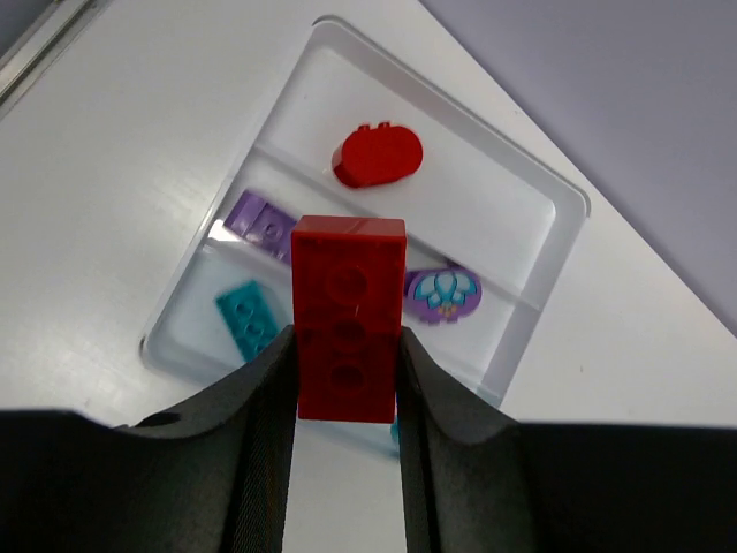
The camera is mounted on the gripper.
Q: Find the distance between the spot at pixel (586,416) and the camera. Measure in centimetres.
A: approx. 43.5 centimetres
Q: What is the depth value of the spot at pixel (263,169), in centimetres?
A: approx. 33.3 centimetres
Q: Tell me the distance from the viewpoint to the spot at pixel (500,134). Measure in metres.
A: approx. 0.366 metres
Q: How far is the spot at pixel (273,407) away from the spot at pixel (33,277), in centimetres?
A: approx. 28.0 centimetres
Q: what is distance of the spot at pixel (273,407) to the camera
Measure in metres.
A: approx. 0.101 metres
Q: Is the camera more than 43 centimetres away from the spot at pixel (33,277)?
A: no
